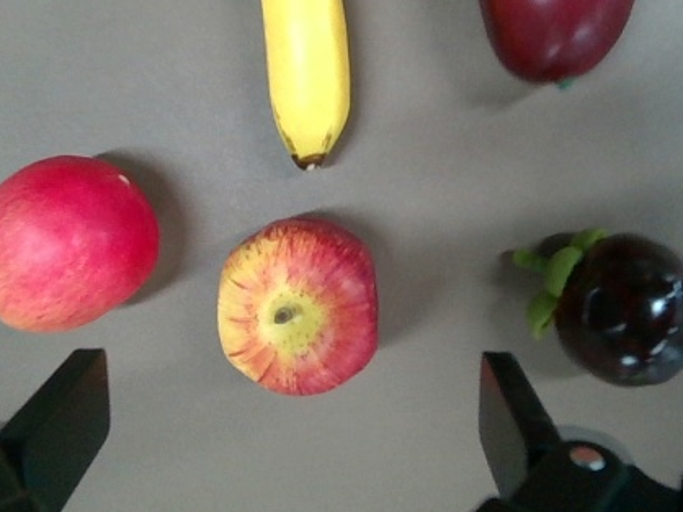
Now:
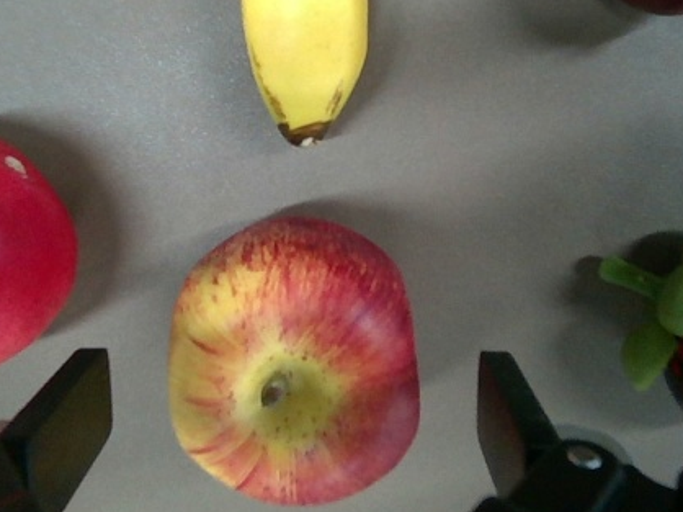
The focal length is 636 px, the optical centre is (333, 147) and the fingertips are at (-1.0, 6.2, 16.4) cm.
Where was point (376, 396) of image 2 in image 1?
[345, 319]
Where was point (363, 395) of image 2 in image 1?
[337, 317]
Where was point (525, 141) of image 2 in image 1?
[460, 170]
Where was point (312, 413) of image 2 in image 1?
[306, 331]
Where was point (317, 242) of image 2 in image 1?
[312, 227]
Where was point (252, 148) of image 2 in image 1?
[275, 173]
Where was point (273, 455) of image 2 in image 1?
[281, 357]
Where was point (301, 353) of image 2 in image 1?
[299, 292]
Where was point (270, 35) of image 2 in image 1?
[286, 97]
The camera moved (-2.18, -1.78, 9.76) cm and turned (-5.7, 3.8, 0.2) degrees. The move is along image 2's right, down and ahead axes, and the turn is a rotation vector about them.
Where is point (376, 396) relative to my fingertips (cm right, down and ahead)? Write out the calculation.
Match in image 1: (345, 319)
Lens distortion: small
With the camera's turn undone = (345, 319) rotated by (5.7, -3.8, -0.2) degrees = (303, 253)
Parallax in y = 253 - 396 = -143 px
Pixels from centre = 253 - 147 = 106 px
Depth = (focal length × move down - pixels from centre × move ahead) / parallax = (636 × (-1.78) - 106 × 9.76) / (-143) = (-1132.08 - 1034.56) / (-143) = -2166.64 / (-143) = 15.2 cm
Right of the camera = (x - centre x) × depth / focal length = (376 - 333) × 15.2 / 636 = 1.0 cm
Down from the camera = (y - centre y) × depth / focal length = (396 - 147) × 15.2 / 636 = 6.0 cm
From the fingertips = (right, down, depth) - fingertips = (1.0, 6.0, 15.2) - (-1.0, 6.2, 16.4) = (2.0, -0.2, -1.2) cm
Would closing now pinch that exact spot? maybe
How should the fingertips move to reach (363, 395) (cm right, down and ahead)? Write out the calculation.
Match in image 1: (337, 317)
Lens distortion: small
With the camera's turn undone = (337, 317) rotated by (5.7, -3.8, -0.2) degrees = (296, 251)
Parallax in y = 251 - 395 = -144 px
Pixels from centre = 251 - 147 = 104 px
Depth = (focal length × move down - pixels from centre × move ahead) / parallax = (636 × (-1.78) - 104 × 9.76) / (-144) = (-1132.08 - 1015.04) / (-144) = -2147.12 / (-144) = 14.9 cm
Right of the camera = (x - centre x) × depth / focal length = (363 - 333) × 14.9 / 636 = 0.7 cm
Down from the camera = (y - centre y) × depth / focal length = (395 - 147) × 14.9 / 636 = 5.8 cm
From the fingertips = (right, down, depth) - fingertips = (0.7, 5.8, 14.9) - (-1.0, 6.2, 16.4) = (1.7, -0.4, -1.5) cm
Would closing now pinch that exact spot? yes
